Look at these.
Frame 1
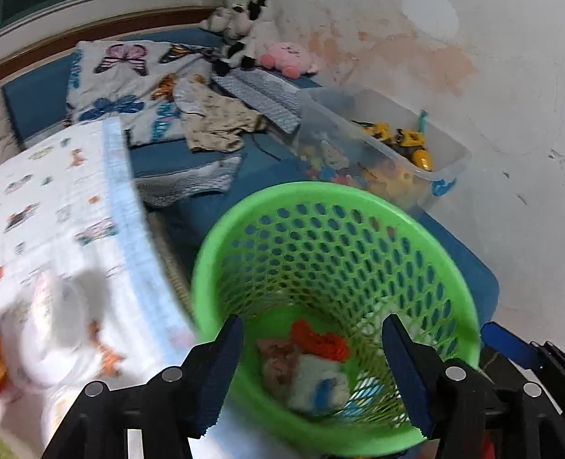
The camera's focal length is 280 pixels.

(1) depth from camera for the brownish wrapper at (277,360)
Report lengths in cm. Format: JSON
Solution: {"result_cm": 37.7}
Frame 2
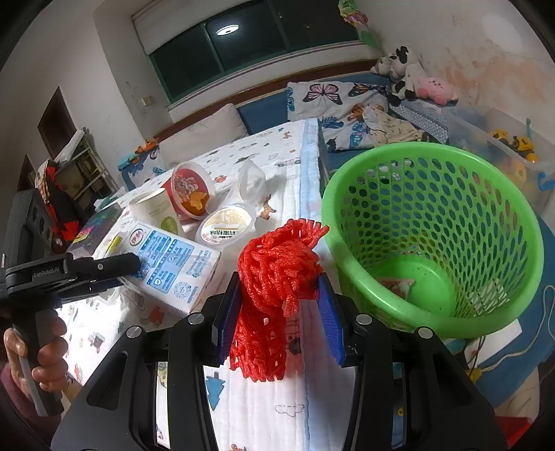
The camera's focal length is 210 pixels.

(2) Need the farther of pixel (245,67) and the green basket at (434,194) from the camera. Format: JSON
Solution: {"result": "pixel (245,67)"}
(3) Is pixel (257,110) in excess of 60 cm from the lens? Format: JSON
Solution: {"result": true}
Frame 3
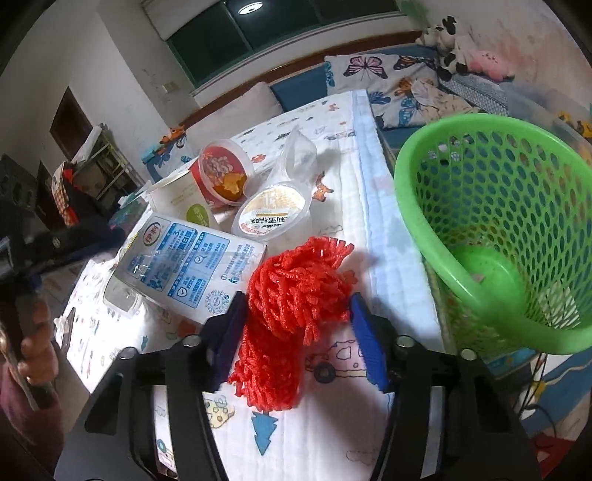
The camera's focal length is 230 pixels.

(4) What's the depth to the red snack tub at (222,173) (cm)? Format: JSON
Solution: {"result_cm": 27.4}
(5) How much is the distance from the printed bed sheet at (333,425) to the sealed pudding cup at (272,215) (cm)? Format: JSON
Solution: {"result_cm": 15.2}
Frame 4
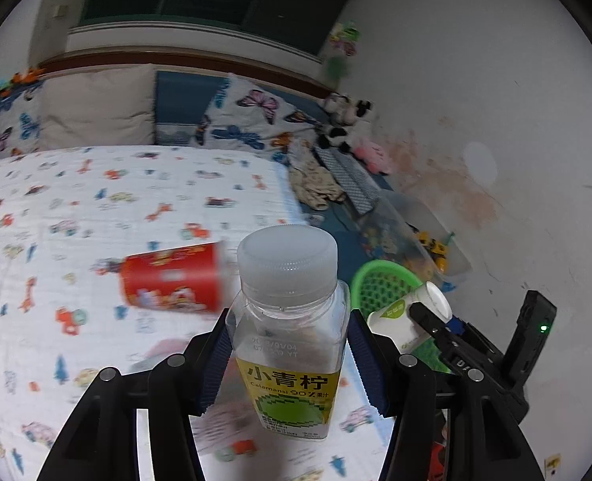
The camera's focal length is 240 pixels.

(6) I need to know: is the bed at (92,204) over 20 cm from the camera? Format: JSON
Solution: {"result": true}
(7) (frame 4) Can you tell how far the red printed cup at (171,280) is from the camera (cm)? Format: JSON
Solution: {"result_cm": 21.1}
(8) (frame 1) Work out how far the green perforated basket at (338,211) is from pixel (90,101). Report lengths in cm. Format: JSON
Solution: {"result_cm": 99.4}
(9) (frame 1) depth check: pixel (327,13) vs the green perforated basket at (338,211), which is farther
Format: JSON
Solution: {"result": "pixel (327,13)"}
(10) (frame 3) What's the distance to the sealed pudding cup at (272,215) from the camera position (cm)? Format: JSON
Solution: {"result_cm": 17.8}
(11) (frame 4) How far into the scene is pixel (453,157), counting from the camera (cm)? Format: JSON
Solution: {"result_cm": 88.5}
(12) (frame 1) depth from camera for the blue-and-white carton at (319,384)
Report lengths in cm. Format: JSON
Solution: {"result_cm": 34.6}
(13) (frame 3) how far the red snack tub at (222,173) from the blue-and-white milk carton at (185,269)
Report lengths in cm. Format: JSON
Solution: {"result_cm": 17.5}
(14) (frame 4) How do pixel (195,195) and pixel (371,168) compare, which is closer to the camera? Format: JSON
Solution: {"result": "pixel (195,195)"}
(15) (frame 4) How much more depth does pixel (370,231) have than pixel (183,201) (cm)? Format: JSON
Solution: {"result_cm": 60.7}
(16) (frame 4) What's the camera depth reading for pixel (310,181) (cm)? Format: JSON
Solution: {"result_cm": 112.4}
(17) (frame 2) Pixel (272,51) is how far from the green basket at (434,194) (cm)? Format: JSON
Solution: {"result_cm": 207.1}
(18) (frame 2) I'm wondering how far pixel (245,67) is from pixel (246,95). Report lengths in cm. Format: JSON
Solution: {"result_cm": 60.3}
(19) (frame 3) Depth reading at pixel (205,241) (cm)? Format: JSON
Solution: {"result_cm": 14.7}
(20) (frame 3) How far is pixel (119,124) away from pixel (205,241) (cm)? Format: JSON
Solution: {"result_cm": 217.1}
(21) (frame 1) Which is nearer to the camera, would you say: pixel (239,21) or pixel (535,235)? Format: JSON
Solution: {"result": "pixel (535,235)"}
